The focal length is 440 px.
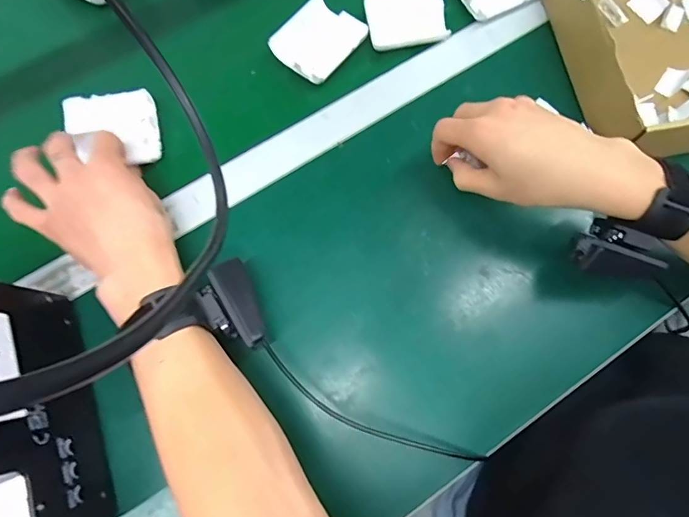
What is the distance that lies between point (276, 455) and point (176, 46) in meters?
0.956

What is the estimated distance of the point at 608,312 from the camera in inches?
14.88

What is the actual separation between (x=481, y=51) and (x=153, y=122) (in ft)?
1.116

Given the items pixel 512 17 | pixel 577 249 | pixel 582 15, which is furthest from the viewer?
pixel 512 17

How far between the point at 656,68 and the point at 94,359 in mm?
565

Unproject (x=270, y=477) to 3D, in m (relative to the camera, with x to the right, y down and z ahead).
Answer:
(-0.042, 0.128, 0.272)

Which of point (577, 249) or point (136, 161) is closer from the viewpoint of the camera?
point (577, 249)

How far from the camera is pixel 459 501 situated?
459mm

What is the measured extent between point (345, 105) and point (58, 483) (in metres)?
0.375

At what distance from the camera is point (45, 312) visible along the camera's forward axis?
1.184 feet

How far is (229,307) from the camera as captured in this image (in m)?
0.345

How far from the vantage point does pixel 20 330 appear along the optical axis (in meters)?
0.330

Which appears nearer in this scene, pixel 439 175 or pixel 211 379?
pixel 211 379

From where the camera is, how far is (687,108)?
36.3 centimetres

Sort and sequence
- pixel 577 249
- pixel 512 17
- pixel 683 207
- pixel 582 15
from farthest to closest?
1. pixel 512 17
2. pixel 582 15
3. pixel 577 249
4. pixel 683 207

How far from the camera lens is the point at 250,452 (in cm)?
27.8

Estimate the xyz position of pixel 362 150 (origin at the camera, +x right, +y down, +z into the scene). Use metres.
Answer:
(0.019, -0.107, 0.417)

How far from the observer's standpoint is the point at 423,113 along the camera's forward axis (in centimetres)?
41.1

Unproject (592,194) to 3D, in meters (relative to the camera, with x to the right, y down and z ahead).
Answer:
(0.169, -0.044, 0.280)

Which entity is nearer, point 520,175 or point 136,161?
point 520,175

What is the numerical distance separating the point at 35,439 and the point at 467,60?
488 millimetres

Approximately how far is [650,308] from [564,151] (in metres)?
0.184

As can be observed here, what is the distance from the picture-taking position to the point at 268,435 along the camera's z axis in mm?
294
